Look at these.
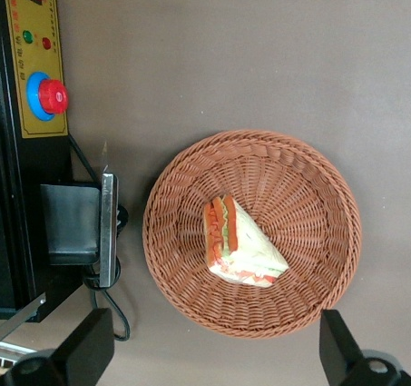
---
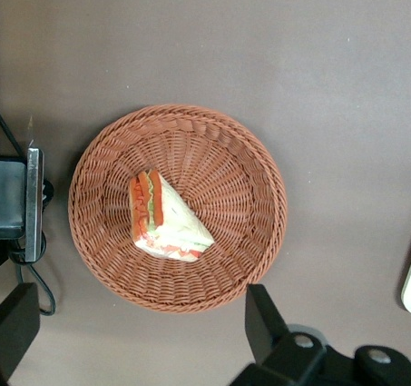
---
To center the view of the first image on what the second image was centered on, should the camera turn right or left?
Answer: Right
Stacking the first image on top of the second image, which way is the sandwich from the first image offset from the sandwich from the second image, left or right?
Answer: Right
